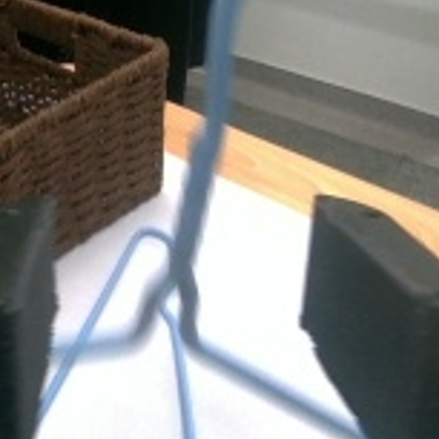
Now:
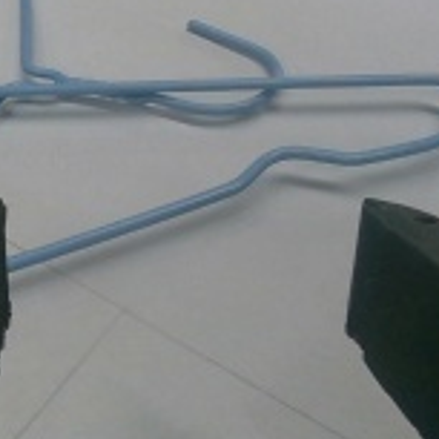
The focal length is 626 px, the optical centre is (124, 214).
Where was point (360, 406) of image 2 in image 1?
out of view
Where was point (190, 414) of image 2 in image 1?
out of view
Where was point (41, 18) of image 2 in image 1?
out of view
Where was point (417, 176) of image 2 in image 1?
out of view
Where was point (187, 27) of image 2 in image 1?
out of view
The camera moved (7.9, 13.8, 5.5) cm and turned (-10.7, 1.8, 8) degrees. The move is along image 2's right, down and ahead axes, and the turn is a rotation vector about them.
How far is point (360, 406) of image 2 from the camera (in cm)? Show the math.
In image 1: out of view, so can't triangulate
Estimated depth ≈ 15.6 cm
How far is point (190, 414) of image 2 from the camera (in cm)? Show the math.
In image 1: out of view, so can't triangulate
Estimated depth ≈ 15.9 cm
